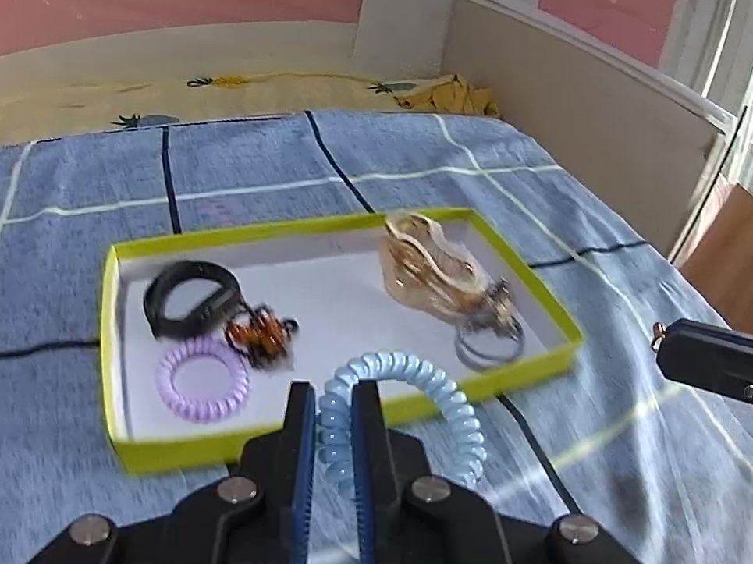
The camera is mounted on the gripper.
Left/right direction to push the headboard near x=572, y=87 to the brown clip near x=264, y=337: left.
With the shallow yellow-green box near x=541, y=286 as reference, camera depth of the headboard near x=572, y=87: farther.
Pushing the brown clip near x=264, y=337 to the headboard near x=572, y=87 moves it, in depth from the camera, farther
